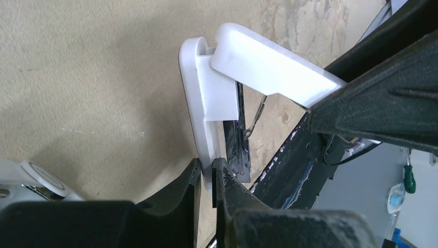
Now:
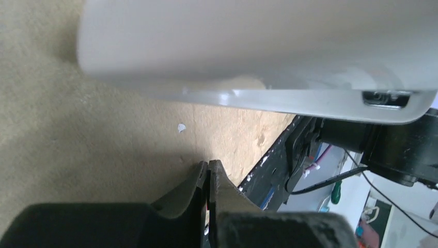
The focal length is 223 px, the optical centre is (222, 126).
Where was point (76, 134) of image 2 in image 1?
[156, 109]
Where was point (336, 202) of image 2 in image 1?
[412, 191]
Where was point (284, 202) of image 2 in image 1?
[330, 178]
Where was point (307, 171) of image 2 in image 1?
[351, 149]
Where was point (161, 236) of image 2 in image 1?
on the gripper
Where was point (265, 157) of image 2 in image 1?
[293, 132]
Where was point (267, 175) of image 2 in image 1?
[300, 149]
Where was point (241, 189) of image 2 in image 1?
[275, 159]
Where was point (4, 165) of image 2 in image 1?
[130, 124]
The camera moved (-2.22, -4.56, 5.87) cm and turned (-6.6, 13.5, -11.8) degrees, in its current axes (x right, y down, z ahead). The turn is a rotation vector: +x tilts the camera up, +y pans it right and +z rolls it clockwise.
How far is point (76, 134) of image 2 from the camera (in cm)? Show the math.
Same point in image 1: (156, 109)
Lens distortion: small
With the camera's turn undone = (156, 109) rotated by (6.6, -13.5, 11.8) degrees = (100, 59)
Parallax in y = 59 - 134 = -75 px
Pixels from centre = 59 - 126 = -67 px
Depth = (focal length · move down - pixels from centre · move ahead) / parallax = (223 · (-4.56) - (-67) · 5.87) / (-75) = (-1016.88 - (-393.29)) / (-75) = -623.59 / (-75) = 8.3 cm
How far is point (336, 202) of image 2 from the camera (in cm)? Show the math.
Same point in image 1: (412, 191)
Lens distortion: small
With the camera's turn undone = (412, 191) rotated by (6.6, -13.5, 11.8) degrees = (320, 183)
Parallax in y = 183 - 202 = -19 px
Pixels from centre = 183 - 126 = 57 px
Depth = (focal length · move down - pixels from centre · move ahead) / parallax = (223 · (-4.56) - 57 · 5.87) / (-19) = (-1016.88 - 334.59) / (-19) = -1351.47 / (-19) = 71.1 cm
